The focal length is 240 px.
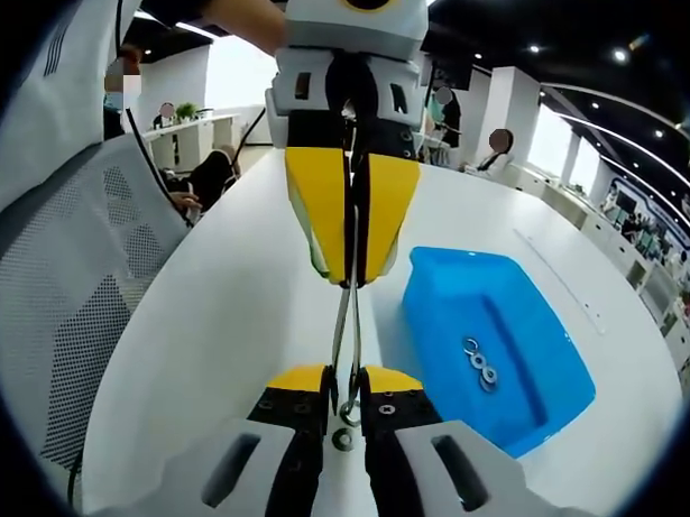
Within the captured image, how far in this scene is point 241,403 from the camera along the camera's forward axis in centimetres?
11.8

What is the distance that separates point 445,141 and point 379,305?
2495mm

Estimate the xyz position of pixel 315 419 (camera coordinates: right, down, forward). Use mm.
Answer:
(-9, 51, 62)

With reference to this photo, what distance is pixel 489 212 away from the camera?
472mm

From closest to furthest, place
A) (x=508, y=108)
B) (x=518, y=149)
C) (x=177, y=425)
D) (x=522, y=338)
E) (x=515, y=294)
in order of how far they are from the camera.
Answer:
(x=177, y=425) → (x=522, y=338) → (x=515, y=294) → (x=508, y=108) → (x=518, y=149)

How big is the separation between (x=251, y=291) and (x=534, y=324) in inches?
10.16

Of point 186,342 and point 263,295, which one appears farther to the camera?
point 263,295

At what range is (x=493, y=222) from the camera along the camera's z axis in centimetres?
42.0

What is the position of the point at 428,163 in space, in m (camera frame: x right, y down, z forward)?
(0.838, -0.969, 2.164)

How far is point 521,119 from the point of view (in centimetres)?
269.6

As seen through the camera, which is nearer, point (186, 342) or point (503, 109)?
point (186, 342)

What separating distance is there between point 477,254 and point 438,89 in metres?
2.010

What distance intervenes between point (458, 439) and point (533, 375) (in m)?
0.170

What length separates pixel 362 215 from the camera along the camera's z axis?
0.082 m

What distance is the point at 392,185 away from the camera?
8.2cm

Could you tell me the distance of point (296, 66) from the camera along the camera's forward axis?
89 millimetres

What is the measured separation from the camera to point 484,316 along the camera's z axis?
202 mm
